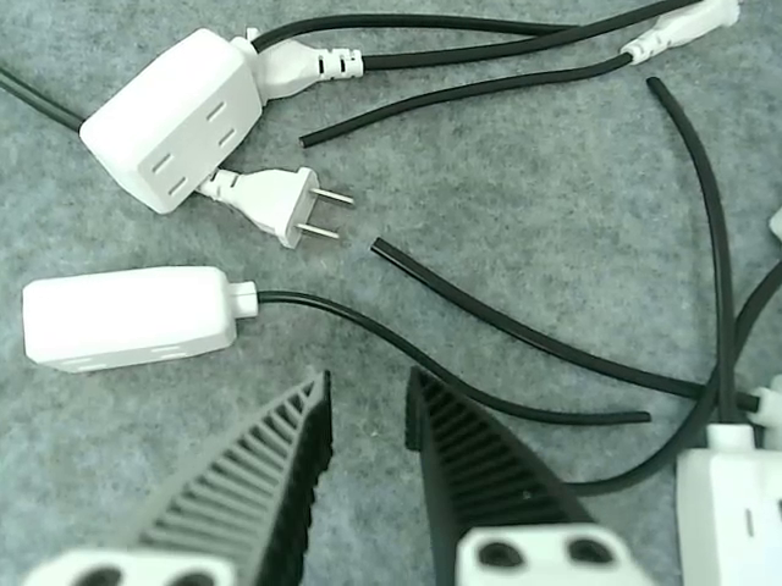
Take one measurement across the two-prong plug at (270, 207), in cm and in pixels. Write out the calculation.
Real span ≈ 2.1 cm
Edges: (258, 228), (293, 172)
Apparent span = sqrt((293 - 258)^2 + (228 - 172)^2) = 66 px
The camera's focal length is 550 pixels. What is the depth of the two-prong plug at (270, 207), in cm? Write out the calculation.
Depth = focal length * real span / apparent span = 550 * 2.1 / 66 = 17.5 cm
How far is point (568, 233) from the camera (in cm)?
19.4
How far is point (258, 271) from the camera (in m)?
0.179
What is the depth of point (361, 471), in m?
0.165
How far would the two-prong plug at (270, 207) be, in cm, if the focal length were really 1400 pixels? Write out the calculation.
Depth = focal length * real span / apparent span = 1400 * 2.1 / 66 = 44.5 cm
